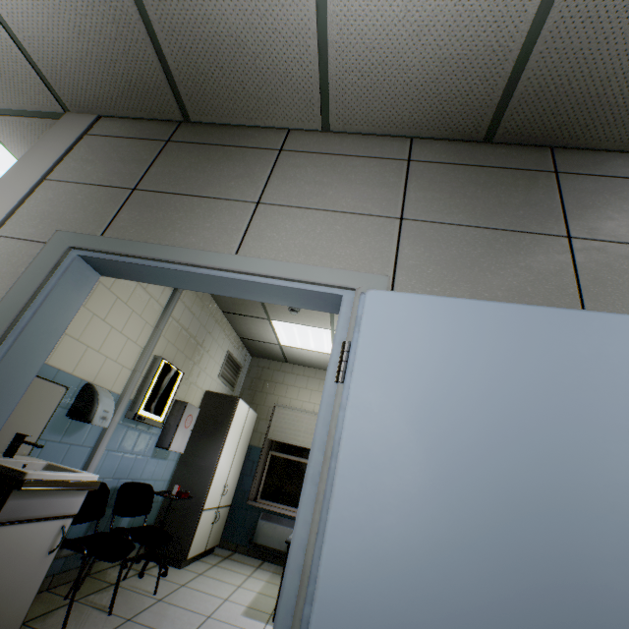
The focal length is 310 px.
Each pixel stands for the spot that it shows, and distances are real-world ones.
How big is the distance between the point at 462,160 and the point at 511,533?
186 centimetres

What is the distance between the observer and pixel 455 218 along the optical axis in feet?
5.46

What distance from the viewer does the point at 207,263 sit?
62.8 inches

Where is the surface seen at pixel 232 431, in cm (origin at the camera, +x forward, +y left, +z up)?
(467, 122, -174)

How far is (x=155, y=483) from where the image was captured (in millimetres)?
3984

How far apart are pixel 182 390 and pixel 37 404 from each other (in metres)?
1.99

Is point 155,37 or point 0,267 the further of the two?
point 155,37

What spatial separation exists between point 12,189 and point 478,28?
2.79 metres

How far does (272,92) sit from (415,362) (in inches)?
72.4

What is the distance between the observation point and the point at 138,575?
335 centimetres

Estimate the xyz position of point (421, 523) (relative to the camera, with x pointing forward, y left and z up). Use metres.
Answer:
(0.94, -0.32, -0.62)

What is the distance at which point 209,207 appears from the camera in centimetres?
183

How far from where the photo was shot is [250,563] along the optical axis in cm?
471

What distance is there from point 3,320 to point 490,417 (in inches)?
84.8

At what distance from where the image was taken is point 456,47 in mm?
1562

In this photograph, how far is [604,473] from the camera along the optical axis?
930 millimetres

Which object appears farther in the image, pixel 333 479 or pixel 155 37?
pixel 155 37

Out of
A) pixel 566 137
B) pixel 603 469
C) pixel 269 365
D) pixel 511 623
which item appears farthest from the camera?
pixel 269 365

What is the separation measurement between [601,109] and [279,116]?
180 centimetres

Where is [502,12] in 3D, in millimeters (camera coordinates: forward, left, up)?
(1420, -850, 1364)

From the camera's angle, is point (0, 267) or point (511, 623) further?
point (0, 267)

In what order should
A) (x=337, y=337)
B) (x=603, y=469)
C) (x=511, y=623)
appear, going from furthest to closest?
1. (x=337, y=337)
2. (x=603, y=469)
3. (x=511, y=623)

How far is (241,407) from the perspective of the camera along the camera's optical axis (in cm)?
488
